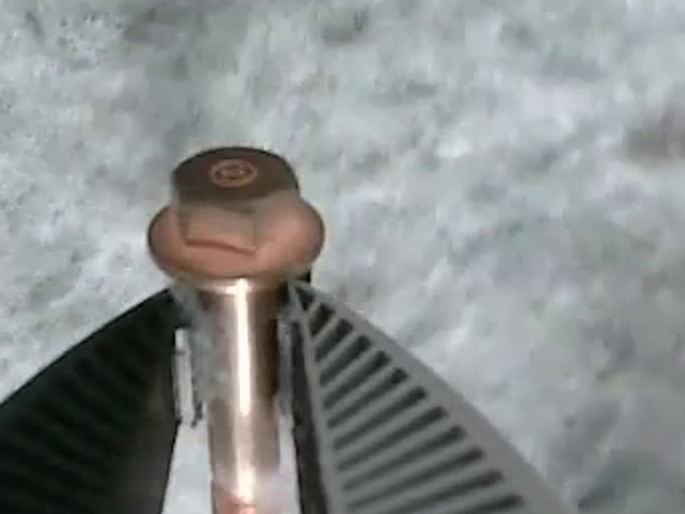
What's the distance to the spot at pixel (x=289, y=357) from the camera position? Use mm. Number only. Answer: 119
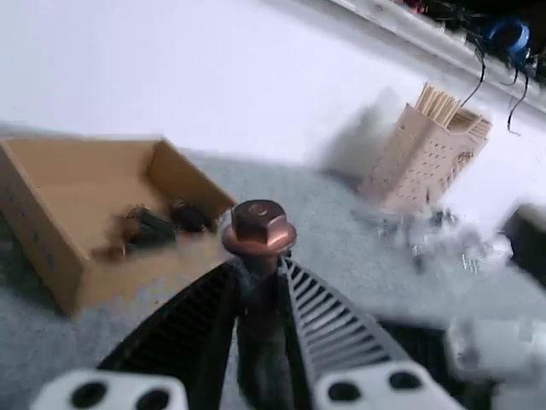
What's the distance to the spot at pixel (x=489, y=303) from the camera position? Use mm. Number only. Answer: 441
